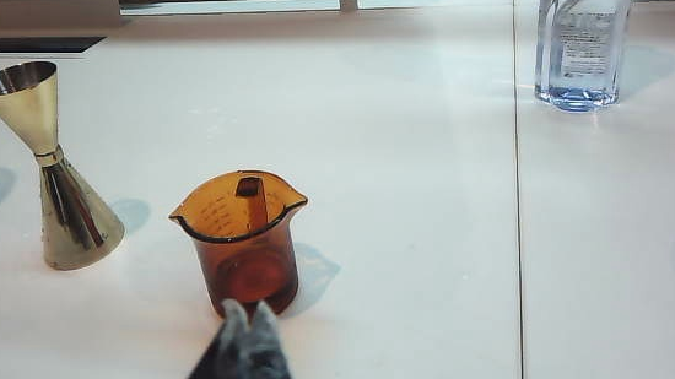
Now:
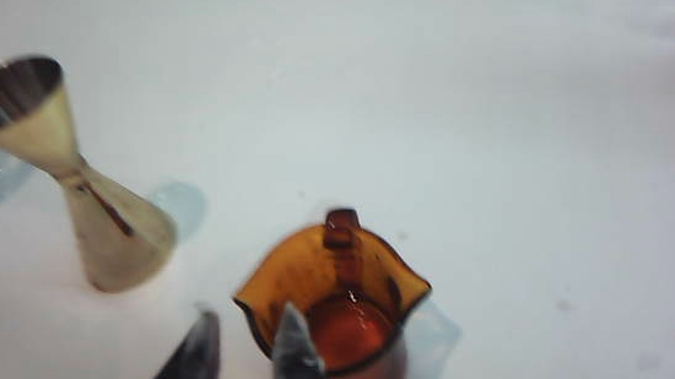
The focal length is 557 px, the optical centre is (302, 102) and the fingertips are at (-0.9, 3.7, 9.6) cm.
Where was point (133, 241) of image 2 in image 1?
[88, 223]
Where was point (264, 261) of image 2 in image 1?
[194, 192]
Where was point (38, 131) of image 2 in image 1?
[32, 105]
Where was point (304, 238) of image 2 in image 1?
[223, 182]
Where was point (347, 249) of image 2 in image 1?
[255, 196]
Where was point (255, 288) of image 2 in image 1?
[188, 208]
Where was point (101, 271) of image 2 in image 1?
[58, 251]
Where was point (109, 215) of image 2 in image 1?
[73, 196]
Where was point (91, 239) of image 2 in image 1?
[55, 217]
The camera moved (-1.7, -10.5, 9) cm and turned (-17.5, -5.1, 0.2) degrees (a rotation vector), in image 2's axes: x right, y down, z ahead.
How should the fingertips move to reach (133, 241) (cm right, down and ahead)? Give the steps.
Same point in image 1: (88, 223)
Lens distortion: small
Without the rotation = (88, 223) rotated by (17.5, 5.1, -0.2) degrees = (147, 50)
Disparity in y = 50 - 241 = -191 px
Pixels from centre = 50 - 102 = -52 px
Depth = (focal length · move down - pixels from centre · move ahead) / disparity = (557 · (-10.5) - (-52) · 9) / (-191) = (-5848.5 - (-468)) / (-191) = -5380.5 / (-191) = 28.2 cm
Right of the camera = (x - centre x) · depth / focal length = (133 - 302) · 28.2 / 557 = -8.6 cm
Down from the camera = (y - centre y) · depth / focal length = (241 - 102) · 28.2 / 557 = 7.0 cm
Offset = (right, down, depth) - fingertips = (-8.6, 7.0, 28.2) - (-0.9, 3.7, 9.6) = (-7.7, 3.3, 18.6) cm
Is that point where the fingertips would close? no
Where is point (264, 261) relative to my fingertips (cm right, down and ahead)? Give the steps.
Same point in image 1: (194, 192)
Lens distortion: small
Without the rotation = (194, 192) rotated by (17.5, 5.1, -0.2) degrees = (245, 21)
Disparity in y = 21 - 261 = -240 px
Pixels from centre = 21 - 102 = -81 px
Depth = (focal length · move down - pixels from centre · move ahead) / disparity = (557 · (-10.5) - (-81) · 9) / (-240) = (-5848.5 - (-729)) / (-240) = -5119.5 / (-240) = 21.3 cm
Right of the camera = (x - centre x) · depth / focal length = (264 - 302) · 21.3 / 557 = -1.5 cm
Down from the camera = (y - centre y) · depth / focal length = (261 - 102) · 21.3 / 557 = 6.1 cm
Offset = (right, down, depth) - fingertips = (-1.5, 6.1, 21.3) - (-0.9, 3.7, 9.6) = (-0.6, 2.4, 11.7) cm
Is that point where the fingertips would close? no
